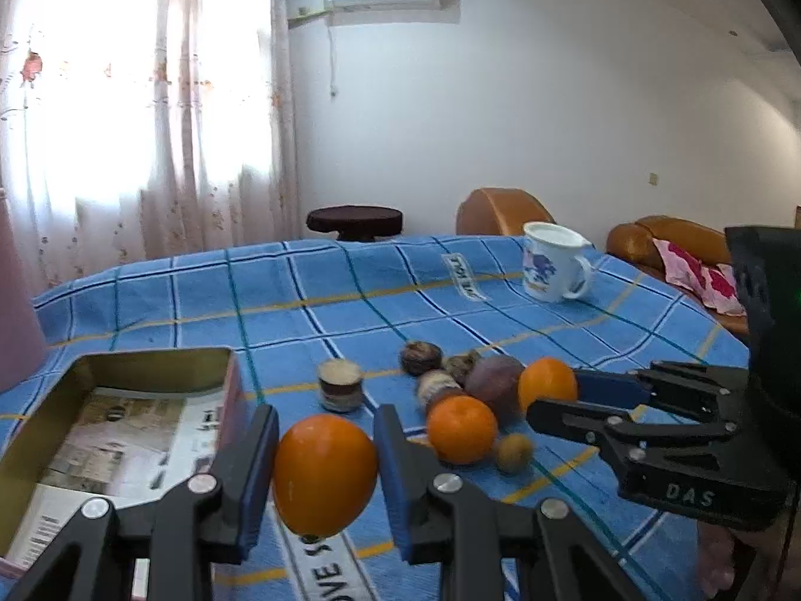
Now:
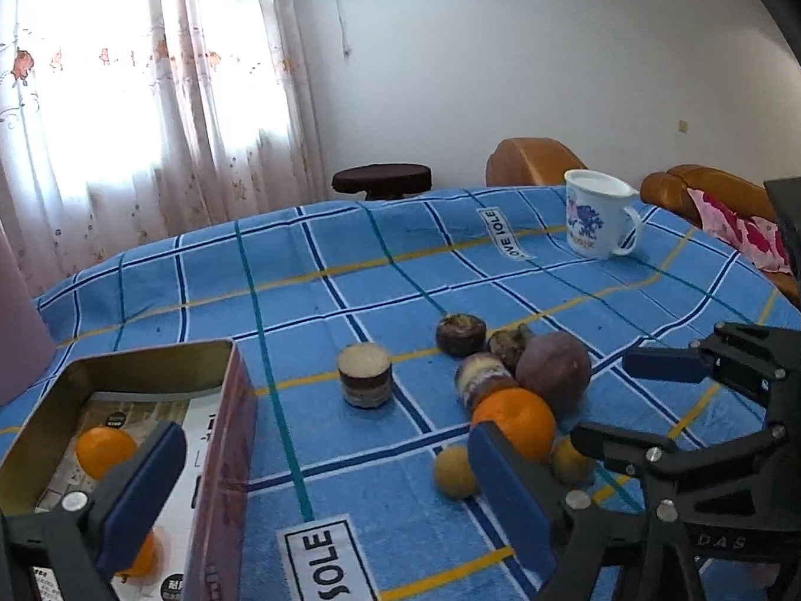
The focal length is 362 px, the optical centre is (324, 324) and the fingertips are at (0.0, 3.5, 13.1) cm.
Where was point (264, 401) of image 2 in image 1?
[252, 403]
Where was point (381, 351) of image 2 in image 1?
[354, 366]
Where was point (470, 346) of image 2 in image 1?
[428, 367]
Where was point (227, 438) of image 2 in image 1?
[229, 424]
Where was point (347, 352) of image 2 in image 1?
[326, 365]
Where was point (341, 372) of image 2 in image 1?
[321, 380]
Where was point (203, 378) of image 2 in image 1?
[199, 381]
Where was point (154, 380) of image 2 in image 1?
[154, 380]
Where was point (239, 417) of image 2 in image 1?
[235, 414]
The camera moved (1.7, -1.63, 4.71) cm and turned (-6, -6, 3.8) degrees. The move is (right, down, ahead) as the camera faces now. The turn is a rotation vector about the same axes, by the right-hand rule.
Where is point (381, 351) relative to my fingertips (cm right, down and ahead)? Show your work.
Same point in image 1: (354, 366)
Lens distortion: small
With the camera's turn undone = (354, 366) rotated by (6, 6, -3.8) degrees = (394, 325)
Shift in y = 325 - 351 = -26 px
Pixels from centre = 325 - 324 = 1 px
Depth = (focal length · move down - pixels from centre · move ahead) / shift = (362 · (-1.63) - 1 · 4.71) / (-26) = (-590.06 - 4.71) / (-26) = -594.77 / (-26) = 22.9 cm
Right of the camera = (x - centre x) · depth / focal length = (381 - 324) · 22.9 / 362 = 3.6 cm
Down from the camera = (y - centre y) · depth / focal length = (351 - 324) · 22.9 / 362 = 1.7 cm
Offset = (right, down, depth) - fingertips = (3.6, 1.7, 22.9) - (0.0, 3.5, 13.1) = (3.6, -1.8, 9.8) cm
Would closing now pinch that exact spot? no
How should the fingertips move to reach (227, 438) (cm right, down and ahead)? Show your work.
Same point in image 1: (229, 424)
Lens distortion: small
With the camera's turn undone = (229, 424) rotated by (6, 6, -3.8) degrees = (276, 387)
Shift in y = 387 - 438 = -51 px
Pixels from centre = 387 - 324 = 63 px
Depth = (focal length · move down - pixels from centre · move ahead) / shift = (362 · (-1.63) - 63 · 4.71) / (-51) = (-590.06 - 296.73) / (-51) = -886.79 / (-51) = 17.4 cm
Right of the camera ≈ -5.0 cm
Down from the camera ≈ 5.9 cm
Offset = (right, down, depth) - fingertips = (-5.0, 5.9, 17.4) - (0.0, 3.5, 13.1) = (-5.0, 2.4, 4.3) cm
Would closing now pinch that exact spot? no
